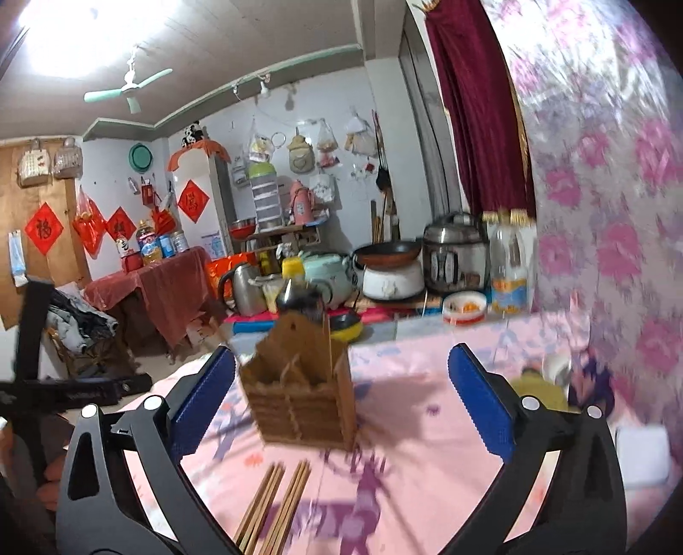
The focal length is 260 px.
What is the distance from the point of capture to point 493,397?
0.069 metres

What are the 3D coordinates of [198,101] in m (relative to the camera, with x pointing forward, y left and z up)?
(1.890, 1.416, 1.687)

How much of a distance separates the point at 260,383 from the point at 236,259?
6.021 feet

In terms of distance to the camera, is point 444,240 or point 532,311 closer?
point 532,311

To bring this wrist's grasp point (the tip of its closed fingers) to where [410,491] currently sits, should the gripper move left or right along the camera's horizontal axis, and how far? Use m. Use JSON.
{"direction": "right", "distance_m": 0.077}

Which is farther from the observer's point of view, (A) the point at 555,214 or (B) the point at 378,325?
(B) the point at 378,325

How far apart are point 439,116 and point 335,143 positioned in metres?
0.986

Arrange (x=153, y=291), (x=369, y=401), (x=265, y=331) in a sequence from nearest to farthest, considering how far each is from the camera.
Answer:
(x=369, y=401) < (x=265, y=331) < (x=153, y=291)

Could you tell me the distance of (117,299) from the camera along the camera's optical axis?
133.0cm

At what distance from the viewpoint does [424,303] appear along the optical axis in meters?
0.867

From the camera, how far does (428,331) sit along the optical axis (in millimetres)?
644

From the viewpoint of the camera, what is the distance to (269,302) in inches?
41.71

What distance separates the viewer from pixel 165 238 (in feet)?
5.481

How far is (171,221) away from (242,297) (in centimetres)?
216.7

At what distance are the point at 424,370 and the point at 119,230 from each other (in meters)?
2.911

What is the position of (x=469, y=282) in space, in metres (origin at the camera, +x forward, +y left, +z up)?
(0.819, -0.432, -0.033)

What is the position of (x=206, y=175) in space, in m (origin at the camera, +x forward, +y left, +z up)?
(2.137, 1.285, 0.930)

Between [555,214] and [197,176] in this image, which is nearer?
[555,214]

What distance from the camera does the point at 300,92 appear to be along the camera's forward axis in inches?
83.85

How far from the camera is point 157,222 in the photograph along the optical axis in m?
2.332

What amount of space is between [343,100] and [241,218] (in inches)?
61.74

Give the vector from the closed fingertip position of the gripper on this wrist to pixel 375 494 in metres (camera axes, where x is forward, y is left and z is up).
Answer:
(0.091, -0.037, -0.219)

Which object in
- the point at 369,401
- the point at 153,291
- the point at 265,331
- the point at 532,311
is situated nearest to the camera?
the point at 369,401

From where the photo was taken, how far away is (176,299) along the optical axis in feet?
5.455

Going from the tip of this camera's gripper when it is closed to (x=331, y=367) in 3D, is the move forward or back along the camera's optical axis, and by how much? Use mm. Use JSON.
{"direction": "forward", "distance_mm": 211}

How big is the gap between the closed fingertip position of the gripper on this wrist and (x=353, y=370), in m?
0.420

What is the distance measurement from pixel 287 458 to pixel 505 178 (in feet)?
2.893
